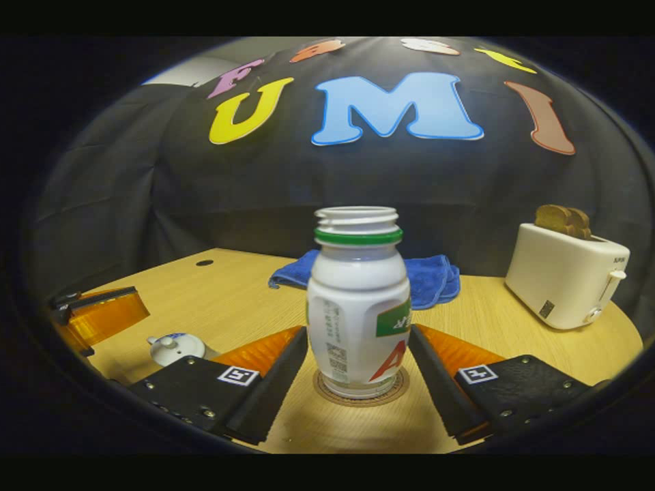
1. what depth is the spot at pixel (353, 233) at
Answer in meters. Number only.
0.097
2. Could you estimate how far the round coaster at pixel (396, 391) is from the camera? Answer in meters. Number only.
0.138
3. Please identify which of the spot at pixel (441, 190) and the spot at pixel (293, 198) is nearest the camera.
spot at pixel (441, 190)
